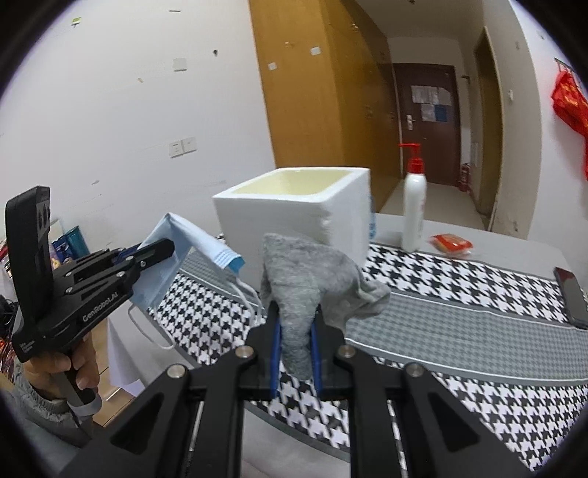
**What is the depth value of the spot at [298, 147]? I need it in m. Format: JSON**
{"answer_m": 1.516}

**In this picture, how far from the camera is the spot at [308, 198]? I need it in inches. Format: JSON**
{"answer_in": 8.8}

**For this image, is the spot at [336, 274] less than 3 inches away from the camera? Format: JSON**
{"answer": false}

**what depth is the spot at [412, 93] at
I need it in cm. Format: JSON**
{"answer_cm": 253.7}

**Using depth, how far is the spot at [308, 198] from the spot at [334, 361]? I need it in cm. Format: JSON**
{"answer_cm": 17.7}

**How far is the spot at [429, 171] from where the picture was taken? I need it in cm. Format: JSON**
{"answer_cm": 306.9}

